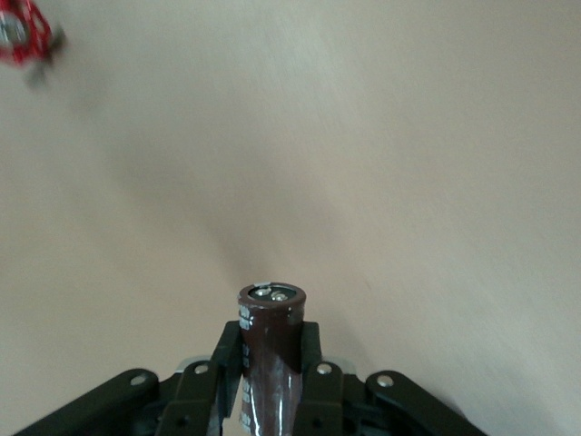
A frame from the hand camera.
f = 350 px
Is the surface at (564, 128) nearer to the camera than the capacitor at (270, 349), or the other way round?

The closer one is the capacitor at (270, 349).

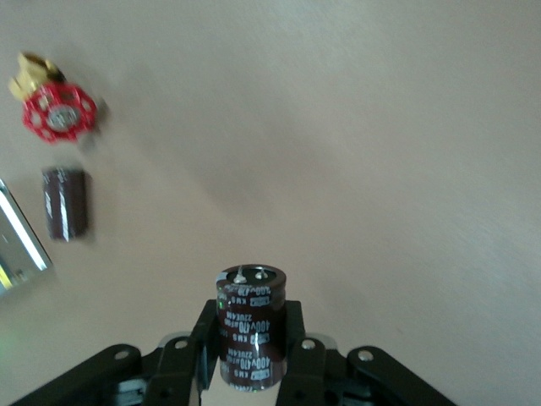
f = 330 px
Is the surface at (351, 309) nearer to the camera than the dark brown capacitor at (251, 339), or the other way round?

The closer one is the dark brown capacitor at (251, 339).

